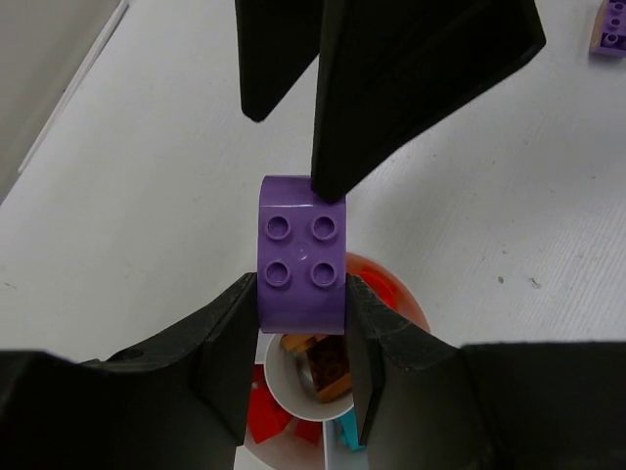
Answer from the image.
The purple lego at pixel (300, 262) stays put; to reach it, must the brown brick at pixel (330, 367) move farther from the camera or closer to it?
A: farther B: closer
-> B
For the brown brick at pixel (330, 367) to reach the purple lego at pixel (300, 262), which vertical direction in the image does it need to move?
A: down B: up
-> B
Can you confirm whether the purple lego at pixel (300, 262) is narrower than 7 centimetres?
A: No B: Yes
-> B
